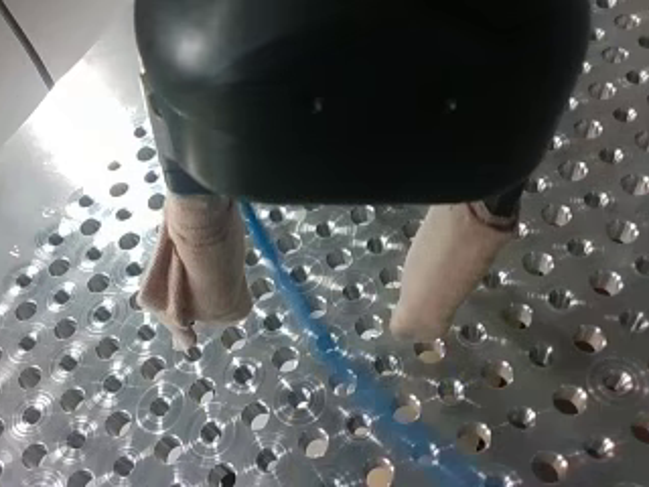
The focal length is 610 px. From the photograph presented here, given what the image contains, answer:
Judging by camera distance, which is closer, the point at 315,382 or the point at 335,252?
the point at 315,382

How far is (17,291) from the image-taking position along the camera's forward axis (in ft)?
0.735

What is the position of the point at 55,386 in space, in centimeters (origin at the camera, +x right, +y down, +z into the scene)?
(-8.9, 4.7, 19.9)

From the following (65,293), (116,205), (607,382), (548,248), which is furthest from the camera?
(116,205)

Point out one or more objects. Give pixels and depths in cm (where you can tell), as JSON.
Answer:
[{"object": "perforated metal desk", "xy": [617, 305], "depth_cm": 18.5}, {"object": "thin blue cable", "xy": [370, 396]}]

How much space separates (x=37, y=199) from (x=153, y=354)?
9.7 cm

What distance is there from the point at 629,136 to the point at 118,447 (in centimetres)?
19.7

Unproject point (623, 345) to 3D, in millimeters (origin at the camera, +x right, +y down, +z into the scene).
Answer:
(84, 29, 178)

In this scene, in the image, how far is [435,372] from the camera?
182 mm

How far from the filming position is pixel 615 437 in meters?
0.164

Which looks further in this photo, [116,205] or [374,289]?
[116,205]

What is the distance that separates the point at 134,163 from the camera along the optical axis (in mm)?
253

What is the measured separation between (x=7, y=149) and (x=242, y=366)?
16.2 cm

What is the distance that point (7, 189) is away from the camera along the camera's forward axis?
257mm

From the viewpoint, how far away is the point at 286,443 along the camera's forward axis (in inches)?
6.94

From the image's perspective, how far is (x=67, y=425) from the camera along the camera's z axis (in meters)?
0.190

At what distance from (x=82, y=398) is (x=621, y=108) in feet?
0.690

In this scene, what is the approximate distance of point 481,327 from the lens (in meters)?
0.188
